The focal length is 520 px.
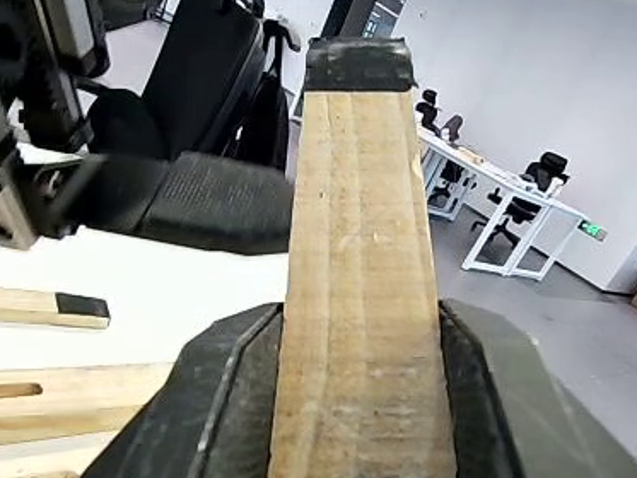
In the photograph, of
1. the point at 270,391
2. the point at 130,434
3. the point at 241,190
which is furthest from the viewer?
the point at 241,190

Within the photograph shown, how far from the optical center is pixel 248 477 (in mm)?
70

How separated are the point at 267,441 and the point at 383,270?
40mm

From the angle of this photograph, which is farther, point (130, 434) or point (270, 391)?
point (270, 391)

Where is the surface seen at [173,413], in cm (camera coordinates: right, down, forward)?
(-1.8, 2.2, 6.5)

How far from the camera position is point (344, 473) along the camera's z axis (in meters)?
0.078

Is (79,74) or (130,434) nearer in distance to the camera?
(130,434)

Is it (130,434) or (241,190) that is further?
(241,190)

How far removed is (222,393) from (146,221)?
0.071 metres

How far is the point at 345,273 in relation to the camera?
103 millimetres

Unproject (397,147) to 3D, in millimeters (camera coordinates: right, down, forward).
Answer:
(19, -21, 123)

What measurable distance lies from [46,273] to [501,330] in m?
0.409

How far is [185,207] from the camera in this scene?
13.1cm

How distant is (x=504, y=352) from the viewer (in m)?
0.072

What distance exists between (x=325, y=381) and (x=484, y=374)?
0.099 feet

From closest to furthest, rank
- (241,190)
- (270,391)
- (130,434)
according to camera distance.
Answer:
(130,434)
(270,391)
(241,190)

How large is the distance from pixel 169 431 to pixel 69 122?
0.362ft

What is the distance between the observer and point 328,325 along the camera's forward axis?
3.76 inches

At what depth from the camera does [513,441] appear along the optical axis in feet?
0.184

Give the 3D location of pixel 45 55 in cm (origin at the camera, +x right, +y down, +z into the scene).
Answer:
(-6.4, -4.3, 13.4)

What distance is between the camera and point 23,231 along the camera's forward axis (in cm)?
12.4

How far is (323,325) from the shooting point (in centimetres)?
9.6
